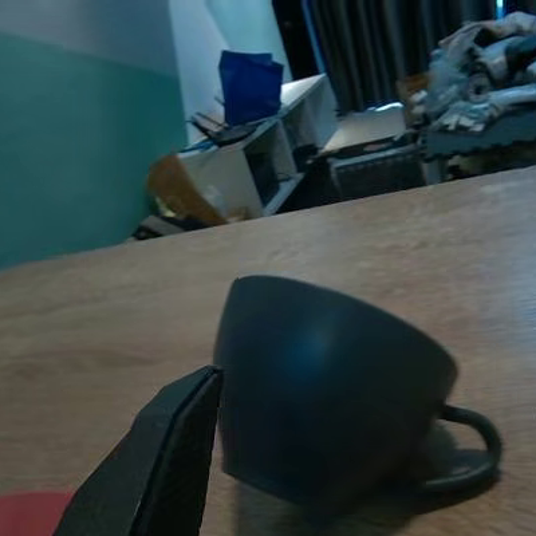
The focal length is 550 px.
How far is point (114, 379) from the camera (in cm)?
32.6
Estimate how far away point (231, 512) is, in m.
0.205
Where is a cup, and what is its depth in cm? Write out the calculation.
Location: (349, 408)
Endpoints: (319, 514), (386, 313)
Size in pixels = sqrt((386 - 319)^2 + (514 - 313)^2) = 212 px
True size ≈ 7.2 cm
Distance from the camera = focal length * true size / size in pixels = 550 * 7.2 / 212 = 18.7 cm
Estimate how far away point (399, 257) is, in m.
0.359
